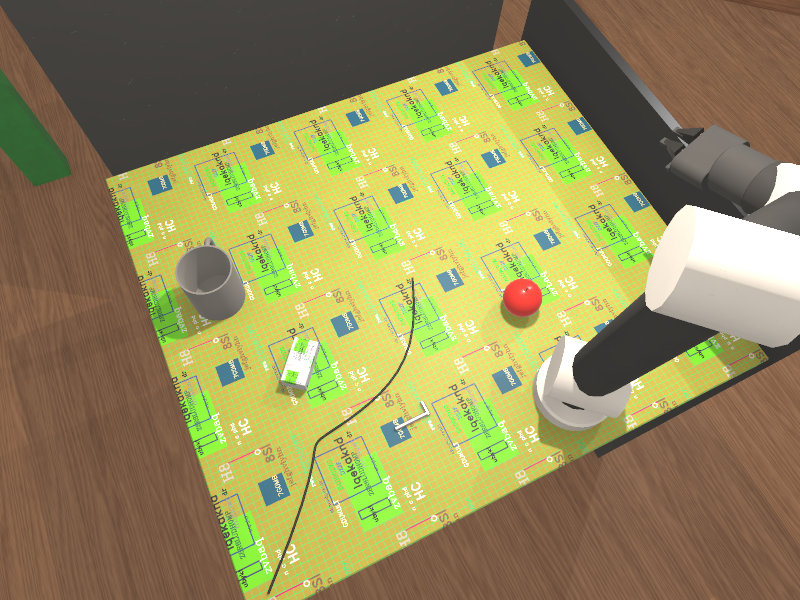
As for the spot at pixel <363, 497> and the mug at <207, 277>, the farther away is the mug at <207, 277>.
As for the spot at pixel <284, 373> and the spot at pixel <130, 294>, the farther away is the spot at pixel <130, 294>.
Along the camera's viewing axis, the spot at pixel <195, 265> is 101.7 centimetres out.
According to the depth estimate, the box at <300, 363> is 98.3 centimetres from the camera.
